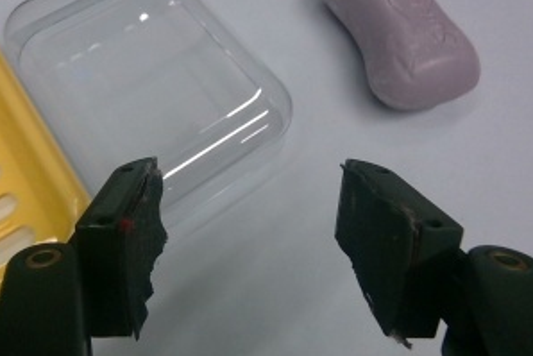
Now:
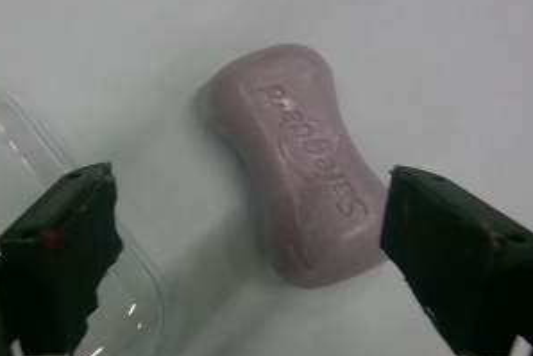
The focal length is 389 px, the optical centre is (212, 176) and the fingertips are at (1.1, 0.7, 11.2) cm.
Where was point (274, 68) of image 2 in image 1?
out of view
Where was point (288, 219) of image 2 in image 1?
[395, 43]
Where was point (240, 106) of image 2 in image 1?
out of view
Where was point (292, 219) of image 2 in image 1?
[399, 42]
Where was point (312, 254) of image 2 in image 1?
[415, 65]
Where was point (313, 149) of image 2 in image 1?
[413, 0]
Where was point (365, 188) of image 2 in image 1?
[452, 26]
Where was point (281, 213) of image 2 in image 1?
[388, 41]
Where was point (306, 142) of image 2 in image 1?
out of view
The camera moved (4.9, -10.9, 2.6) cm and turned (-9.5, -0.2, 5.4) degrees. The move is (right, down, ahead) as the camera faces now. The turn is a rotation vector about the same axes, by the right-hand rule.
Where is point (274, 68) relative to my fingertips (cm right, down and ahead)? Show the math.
In image 1: out of view, so can't triangulate
Depth ~ 14.6 cm
Right of the camera = (x - centre x) * depth / focal length = (274 - 212) * 14.6 / 389 = 2.3 cm
Down from the camera = (y - centre y) * depth / focal length = (68 - 176) * 14.6 / 389 = -4.1 cm
From the fingertips = (right, down, depth) - fingertips = (2.3, -4.1, 14.6) - (1.1, 0.7, 11.2) = (1.2, -4.8, 3.4) cm
Would the fingertips close on that exact spot? no
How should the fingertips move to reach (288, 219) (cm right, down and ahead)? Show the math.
In image 1: (395, 43)
Lens distortion: small
Corrected for the turn = (395, 43) rotated by (9.5, 0.2, -5.4) degrees = (394, -53)
Shift in y = -53 - 219 = -272 px
Pixels from centre = -53 - 176 = -229 px
Depth = (focal length * move down - pixels from centre * move ahead) / shift = (389 * (-10.9) - (-229) * 2.6) / (-272) = (-4240.1 - (-595.4)) / (-272) = -3644.7 / (-272) = 13.4 cm
Right of the camera = (x - centre x) * depth / focal length = (288 - 212) * 13.4 / 389 = 2.6 cm
Down from the camera = (y - centre y) * depth / focal length = (219 - 176) * 13.4 / 389 = 1.5 cm
From the fingertips = (right, down, depth) - fingertips = (2.6, 1.5, 13.4) - (1.1, 0.7, 11.2) = (1.5, 0.8, 2.2) cm
Would the fingertips close on that exact spot? no
